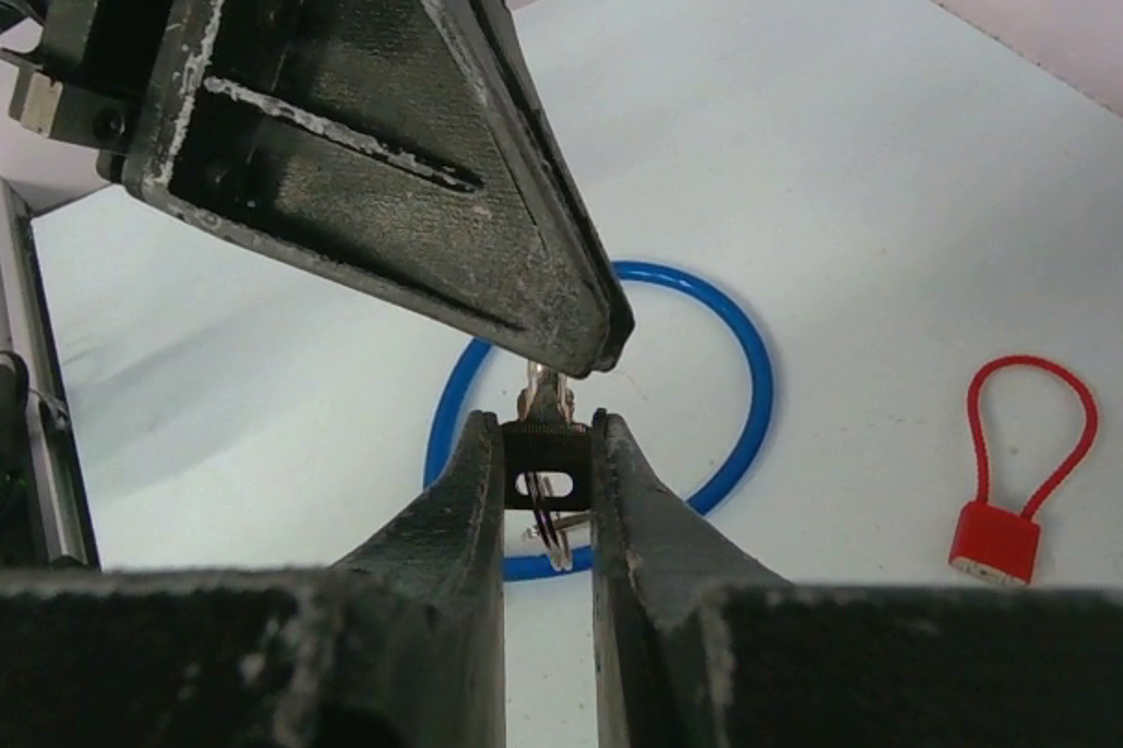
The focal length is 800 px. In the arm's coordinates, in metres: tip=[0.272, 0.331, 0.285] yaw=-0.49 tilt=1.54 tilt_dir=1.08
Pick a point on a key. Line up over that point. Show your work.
Key: pixel (545, 458)
Spot straight below the gripper: (554, 430)
Error right in the image: about 0.001 m
Error up in the image: about -0.012 m
Image right, in the arm's axes = (cos(yaw), sin(yaw)) = (cos(-0.49), sin(-0.49)) = (0.882, -0.471)
Image up, in the arm's axes = (-sin(yaw), cos(yaw)) = (0.471, 0.882)
Move = error right * image right + error up * image up = 0.001 * (0.882, -0.471) + (-0.012) * (0.471, 0.882) = (-0.005, -0.011) m
Goal = tip + move = (0.272, 0.331) + (-0.005, -0.011) = (0.267, 0.320) m
Length of the move = sqrt((-0.005)^2 + (-0.011)^2) = 0.012 m
Lined up to begin with (within 0.02 m)? 0.012 < 0.02, so yes
